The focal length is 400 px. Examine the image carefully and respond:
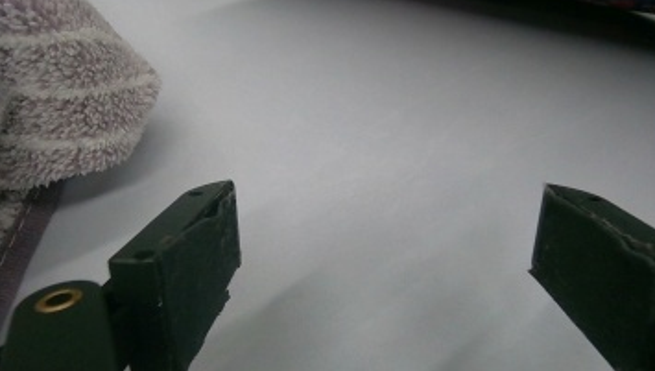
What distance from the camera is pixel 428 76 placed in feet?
0.59

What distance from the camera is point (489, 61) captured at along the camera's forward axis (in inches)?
7.40

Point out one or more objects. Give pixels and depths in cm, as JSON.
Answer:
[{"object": "towel", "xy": [13, 128], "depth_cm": 10.9}]

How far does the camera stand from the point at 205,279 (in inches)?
3.09

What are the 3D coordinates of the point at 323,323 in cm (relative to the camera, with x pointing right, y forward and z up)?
(-0.1, 11.1, -3.8)

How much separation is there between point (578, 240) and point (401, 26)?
159mm

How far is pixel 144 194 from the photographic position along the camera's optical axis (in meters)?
0.14

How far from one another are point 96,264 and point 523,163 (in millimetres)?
148

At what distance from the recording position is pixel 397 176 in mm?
144

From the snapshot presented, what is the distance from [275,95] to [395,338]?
0.354ft

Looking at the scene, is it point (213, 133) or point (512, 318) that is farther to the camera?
point (213, 133)

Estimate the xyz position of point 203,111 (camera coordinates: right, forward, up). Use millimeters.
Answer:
(-49, 162, 30)

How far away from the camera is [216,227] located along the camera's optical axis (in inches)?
3.24

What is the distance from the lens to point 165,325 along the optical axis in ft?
0.22

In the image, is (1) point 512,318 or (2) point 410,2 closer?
(1) point 512,318

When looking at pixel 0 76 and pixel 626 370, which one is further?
pixel 0 76

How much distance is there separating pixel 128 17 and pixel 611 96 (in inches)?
9.22

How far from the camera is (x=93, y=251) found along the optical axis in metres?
0.12
